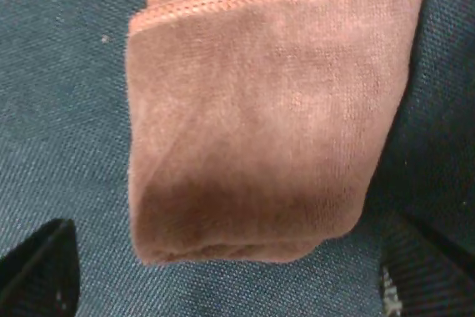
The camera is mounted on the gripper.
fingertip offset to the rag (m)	right by 0.014 / up by 0.020 / forward by 0.044
